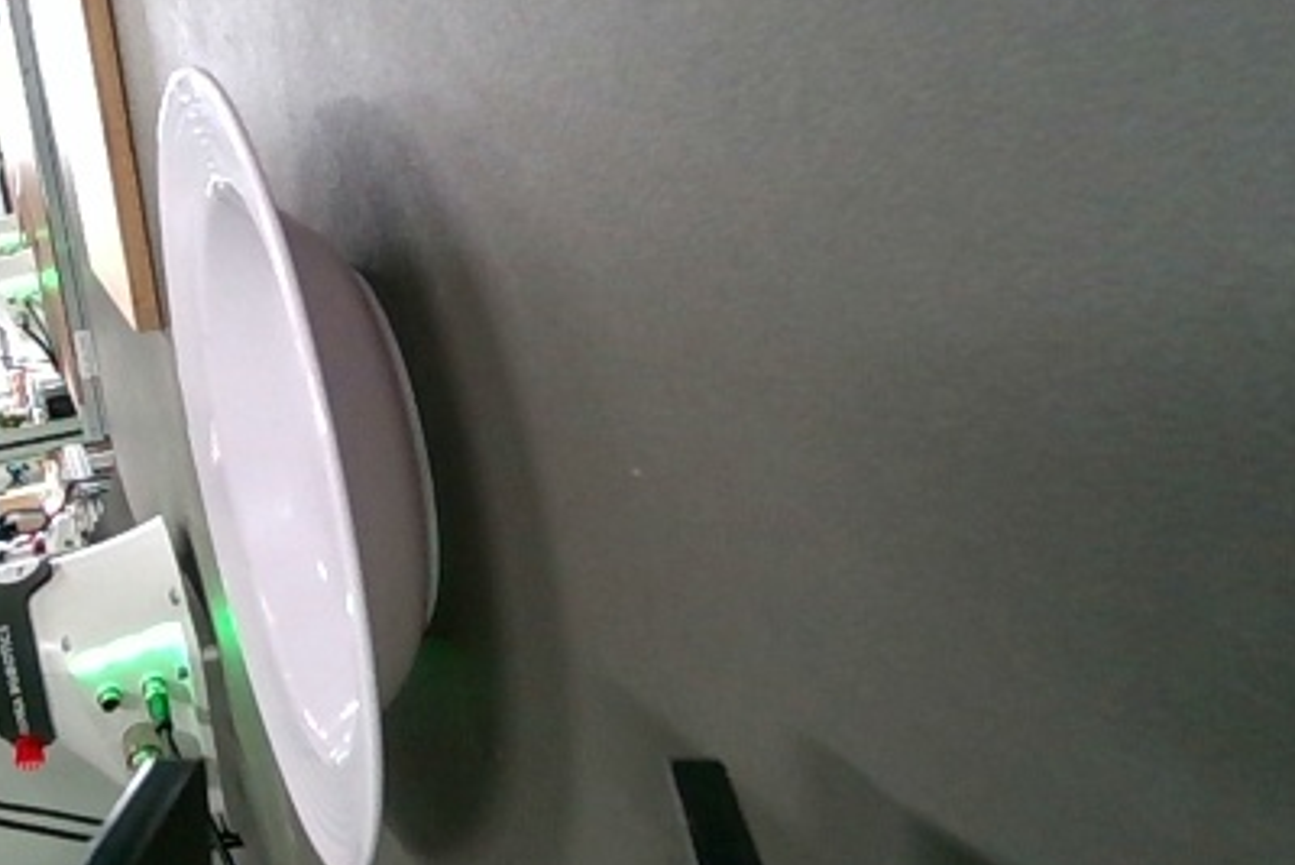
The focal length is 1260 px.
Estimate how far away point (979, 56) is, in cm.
11.7
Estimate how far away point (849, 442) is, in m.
0.146
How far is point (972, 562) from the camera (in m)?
0.131
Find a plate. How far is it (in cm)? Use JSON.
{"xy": [318, 623], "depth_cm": 36.6}
